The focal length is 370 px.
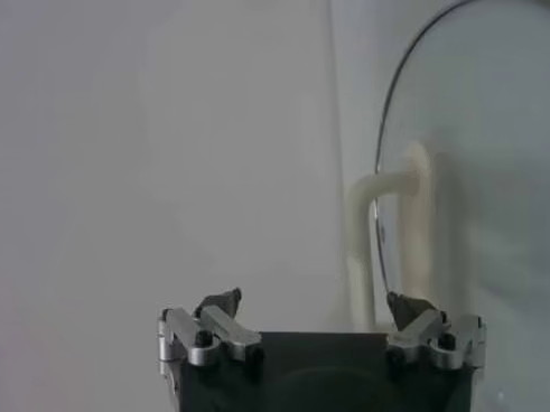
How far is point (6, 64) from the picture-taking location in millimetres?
481

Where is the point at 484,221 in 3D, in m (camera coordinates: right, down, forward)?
(0.115, 0.008, 0.193)

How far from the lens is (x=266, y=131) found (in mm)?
504

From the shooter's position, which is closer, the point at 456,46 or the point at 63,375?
the point at 456,46

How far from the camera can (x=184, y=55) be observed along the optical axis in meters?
0.482

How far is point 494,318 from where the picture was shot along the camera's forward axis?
0.637ft

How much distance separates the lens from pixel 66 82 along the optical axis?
0.487 meters

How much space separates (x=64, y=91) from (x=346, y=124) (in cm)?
36.3

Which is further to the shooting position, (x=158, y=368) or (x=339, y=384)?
(x=158, y=368)

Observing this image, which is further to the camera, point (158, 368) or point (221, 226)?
point (158, 368)

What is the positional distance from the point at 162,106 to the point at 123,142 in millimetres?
71

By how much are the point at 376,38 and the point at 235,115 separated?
23.1 centimetres

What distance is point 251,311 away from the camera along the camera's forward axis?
56.3 centimetres

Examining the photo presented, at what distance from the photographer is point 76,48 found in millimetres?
479

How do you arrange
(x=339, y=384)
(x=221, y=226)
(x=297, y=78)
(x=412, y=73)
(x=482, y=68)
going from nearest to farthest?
1. (x=339, y=384)
2. (x=482, y=68)
3. (x=412, y=73)
4. (x=297, y=78)
5. (x=221, y=226)

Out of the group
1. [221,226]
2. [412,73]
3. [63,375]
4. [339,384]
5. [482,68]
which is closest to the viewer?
[339,384]

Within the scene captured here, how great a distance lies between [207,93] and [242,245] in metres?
0.215

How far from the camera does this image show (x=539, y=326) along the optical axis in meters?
0.163

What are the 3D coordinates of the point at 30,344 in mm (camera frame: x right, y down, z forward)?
(-358, 203, 563)

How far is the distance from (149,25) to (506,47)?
43.6 cm

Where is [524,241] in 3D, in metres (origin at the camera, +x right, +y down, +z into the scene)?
(0.119, 0.017, 0.166)

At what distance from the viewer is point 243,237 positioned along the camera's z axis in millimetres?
537

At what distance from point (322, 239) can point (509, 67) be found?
39.5 cm
